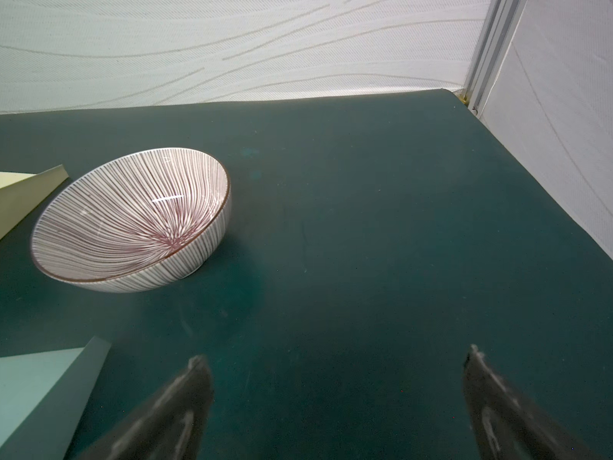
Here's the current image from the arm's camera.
camera-to-point at (35, 290) distance ... 0.213m
spatial distance the point at (307, 27) to the point at (119, 339) ... 0.391m
camera range to the point at (279, 240) ... 0.227m
the point at (119, 339) vs the point at (153, 419) closest ... the point at (153, 419)
